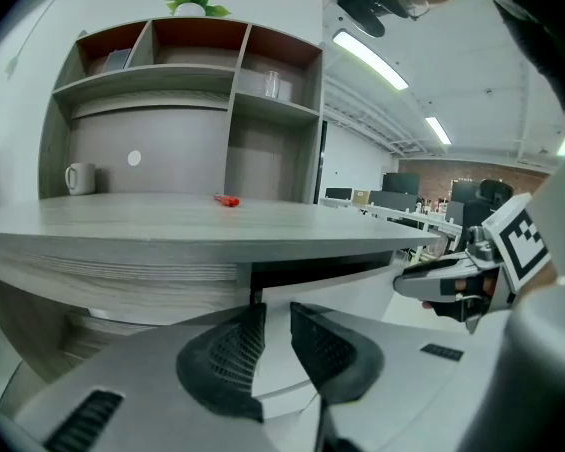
1. Which is nearer to us in this shot, the drawer at pixel 341,289 or point 352,318?
Point 352,318, by the look of it.
2. Distance from camera: which is greater, point 377,288 or point 160,169?
Looks like point 160,169.
3. Need depth of point 315,159 from the camera. Report lengths in inches.
It's 16.6 in away.
4. Is point 398,159 more remote from the camera than point 339,234?
Yes
5. Tell me how far into the scene point 334,102 sits, measured from the camera. Report lengths in inches.
That's 103.2 in.
6. Let me check the distance from the drawer at pixel 341,289 to point 339,234. Report lengths in inches.
Somewhere around 2.4 in.
7. What is the distance between point 398,159 and point 160,169, measured point to point, in inches?
Around 242.4 in.
